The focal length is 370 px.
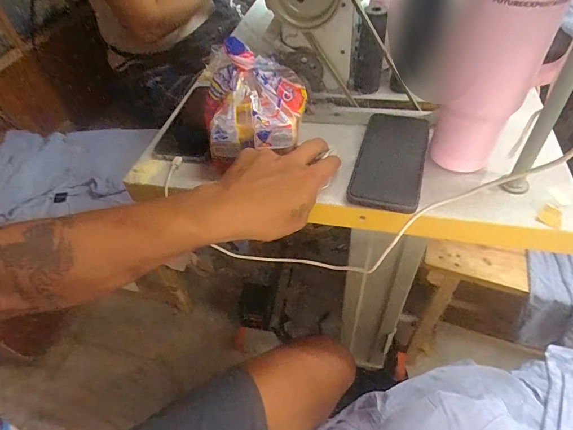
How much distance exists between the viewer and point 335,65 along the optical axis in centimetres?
53.9

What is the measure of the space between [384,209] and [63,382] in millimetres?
1072

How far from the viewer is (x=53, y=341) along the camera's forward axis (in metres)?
1.07

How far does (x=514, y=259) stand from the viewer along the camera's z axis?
67.9 cm

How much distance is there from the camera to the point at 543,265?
657 millimetres

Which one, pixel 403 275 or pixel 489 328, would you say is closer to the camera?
pixel 403 275

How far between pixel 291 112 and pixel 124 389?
965 mm

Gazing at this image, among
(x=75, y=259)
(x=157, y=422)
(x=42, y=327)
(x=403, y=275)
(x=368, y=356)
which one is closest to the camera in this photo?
(x=75, y=259)

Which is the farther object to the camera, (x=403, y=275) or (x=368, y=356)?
(x=368, y=356)

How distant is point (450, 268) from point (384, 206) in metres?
0.36

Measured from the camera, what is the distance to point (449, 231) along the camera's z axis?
0.41 meters

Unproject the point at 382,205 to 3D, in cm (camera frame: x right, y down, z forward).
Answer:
(10.7, -1.0, 40.6)

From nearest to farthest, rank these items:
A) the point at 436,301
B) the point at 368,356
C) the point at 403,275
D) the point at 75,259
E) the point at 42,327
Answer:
1. the point at 75,259
2. the point at 403,275
3. the point at 436,301
4. the point at 368,356
5. the point at 42,327

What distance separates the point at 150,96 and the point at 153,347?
2.302 ft

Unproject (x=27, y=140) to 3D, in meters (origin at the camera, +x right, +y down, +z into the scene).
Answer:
(-0.582, -0.168, 0.821)

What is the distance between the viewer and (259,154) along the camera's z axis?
368 millimetres

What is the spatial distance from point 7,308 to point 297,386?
0.35m

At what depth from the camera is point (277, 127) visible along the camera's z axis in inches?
15.94

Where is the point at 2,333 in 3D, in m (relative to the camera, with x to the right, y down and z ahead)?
(-0.796, 0.331, 1.026)

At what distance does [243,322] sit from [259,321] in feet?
0.16

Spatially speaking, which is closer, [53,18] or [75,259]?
[75,259]

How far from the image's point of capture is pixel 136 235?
0.32 metres

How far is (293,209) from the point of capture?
1.161ft
